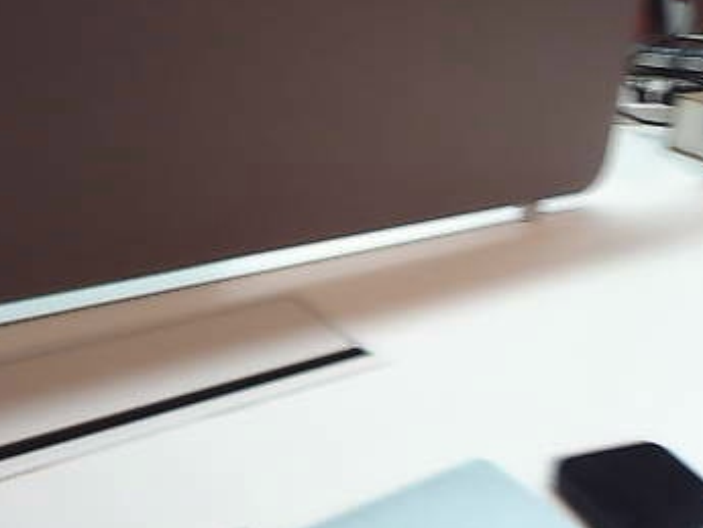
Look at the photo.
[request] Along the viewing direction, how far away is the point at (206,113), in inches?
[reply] ~25 inches.
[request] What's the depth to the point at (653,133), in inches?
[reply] ~52 inches.
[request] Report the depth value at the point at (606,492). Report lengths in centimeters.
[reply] ~50 centimeters.
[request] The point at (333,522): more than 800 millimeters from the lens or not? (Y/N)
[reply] N.
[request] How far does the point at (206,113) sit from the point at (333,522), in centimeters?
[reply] ~30 centimeters.
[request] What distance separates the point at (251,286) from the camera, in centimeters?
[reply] ~71 centimeters.
